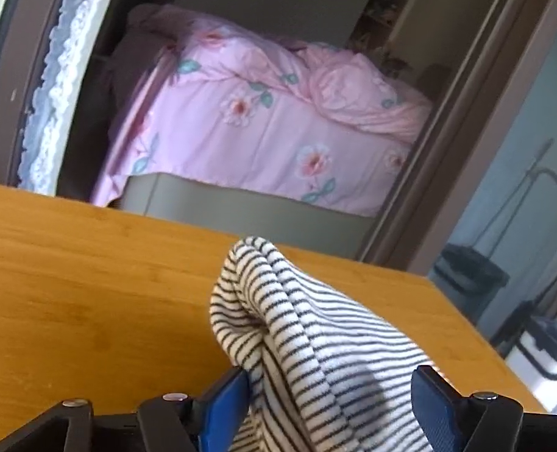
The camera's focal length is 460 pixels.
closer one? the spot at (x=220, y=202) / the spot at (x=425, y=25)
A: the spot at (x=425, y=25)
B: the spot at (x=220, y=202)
B
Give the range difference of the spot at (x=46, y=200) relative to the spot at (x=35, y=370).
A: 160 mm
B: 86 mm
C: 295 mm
A
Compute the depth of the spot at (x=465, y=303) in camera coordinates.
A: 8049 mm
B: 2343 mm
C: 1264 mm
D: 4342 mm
C
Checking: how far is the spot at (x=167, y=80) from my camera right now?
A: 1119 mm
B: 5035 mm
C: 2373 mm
A
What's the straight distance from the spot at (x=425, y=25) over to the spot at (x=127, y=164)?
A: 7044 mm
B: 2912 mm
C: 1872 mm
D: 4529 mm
B
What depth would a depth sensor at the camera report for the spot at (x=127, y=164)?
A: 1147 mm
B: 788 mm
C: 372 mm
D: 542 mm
A
